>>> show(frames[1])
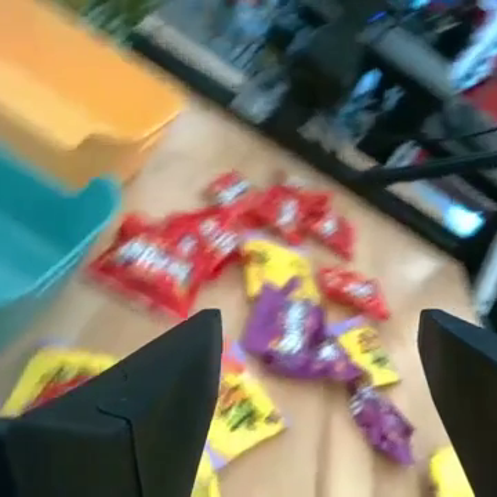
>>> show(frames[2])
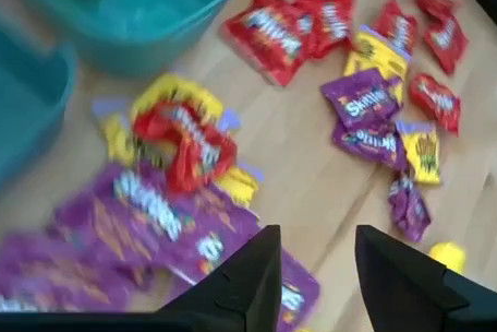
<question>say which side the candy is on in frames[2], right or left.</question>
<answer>Right.</answer>
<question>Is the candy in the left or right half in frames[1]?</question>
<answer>Right.</answer>
